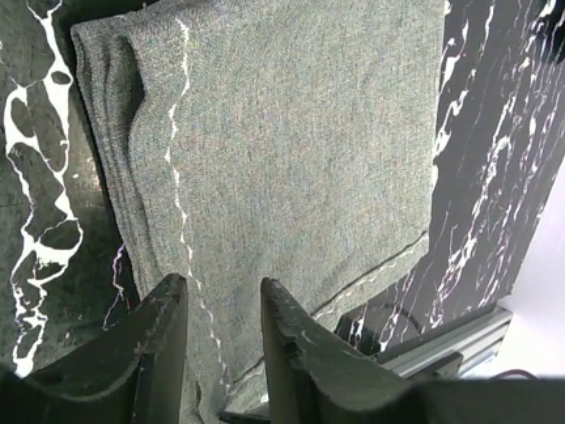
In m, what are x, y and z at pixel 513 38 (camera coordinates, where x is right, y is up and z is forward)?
(0.201, 0.151, 0.466)

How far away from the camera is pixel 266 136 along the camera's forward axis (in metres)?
0.262

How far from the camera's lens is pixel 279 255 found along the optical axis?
1.004ft

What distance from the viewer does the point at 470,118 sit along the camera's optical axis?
457 millimetres

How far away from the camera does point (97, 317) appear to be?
223 mm

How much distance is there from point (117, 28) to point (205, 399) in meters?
0.209

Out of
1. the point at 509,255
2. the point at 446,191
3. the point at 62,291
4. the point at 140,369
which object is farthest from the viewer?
the point at 509,255

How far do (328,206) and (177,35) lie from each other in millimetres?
165

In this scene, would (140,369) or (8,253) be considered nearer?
(140,369)

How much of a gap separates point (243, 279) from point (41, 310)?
117 millimetres

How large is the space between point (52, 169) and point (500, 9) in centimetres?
38.4

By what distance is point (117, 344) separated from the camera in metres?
0.087

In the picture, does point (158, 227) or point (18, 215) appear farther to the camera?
point (158, 227)

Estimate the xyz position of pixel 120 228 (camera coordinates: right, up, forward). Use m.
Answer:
(-0.069, -0.007, 0.214)

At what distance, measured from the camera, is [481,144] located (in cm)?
49.5

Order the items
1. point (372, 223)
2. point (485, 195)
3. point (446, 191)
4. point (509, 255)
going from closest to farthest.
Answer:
point (372, 223) < point (446, 191) < point (485, 195) < point (509, 255)

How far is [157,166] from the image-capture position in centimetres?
21.0

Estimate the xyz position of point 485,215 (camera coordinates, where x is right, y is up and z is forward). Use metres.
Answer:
(0.219, -0.004, 0.574)

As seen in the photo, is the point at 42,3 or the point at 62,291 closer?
the point at 42,3

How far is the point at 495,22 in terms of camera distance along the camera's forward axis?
1.405 feet

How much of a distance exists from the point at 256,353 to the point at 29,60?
0.222 meters

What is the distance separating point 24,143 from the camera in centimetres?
17.3

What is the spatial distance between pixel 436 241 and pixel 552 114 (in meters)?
0.260
